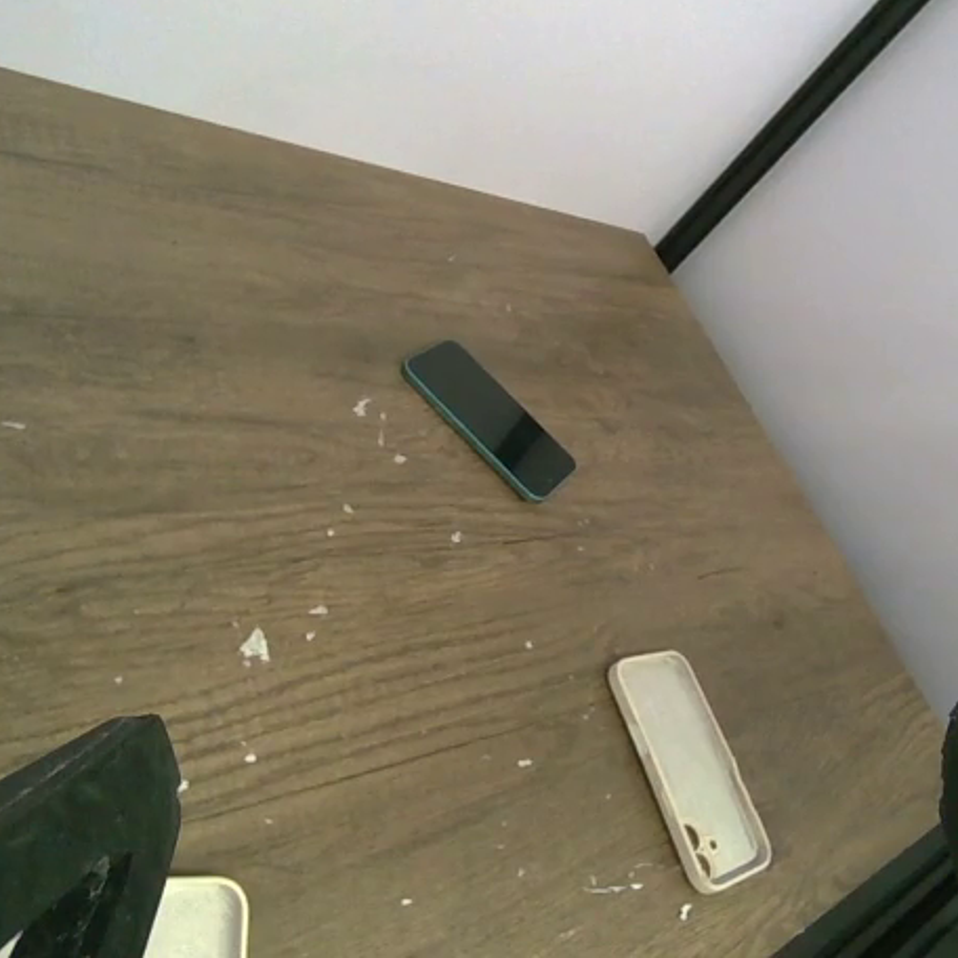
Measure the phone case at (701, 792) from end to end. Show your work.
Real size ≈ 15.1 cm
Opposite edges: (646, 656), (737, 880)
Size in the image = sqrt((737 - 646)^2 + (880 - 656)^2) = 242 px
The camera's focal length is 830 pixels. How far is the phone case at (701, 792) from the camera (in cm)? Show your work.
Distance from the camera = focal length * real size / size in the image = 830 * 15.1 / 242 = 51.8 cm
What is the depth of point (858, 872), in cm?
58.8
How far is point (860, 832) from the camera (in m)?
0.61
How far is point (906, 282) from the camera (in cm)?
84.8
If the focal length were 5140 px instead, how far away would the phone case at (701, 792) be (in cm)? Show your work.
Distance from the camera = focal length * real size / size in the image = 5140 * 15.1 / 242 = 320.7 cm
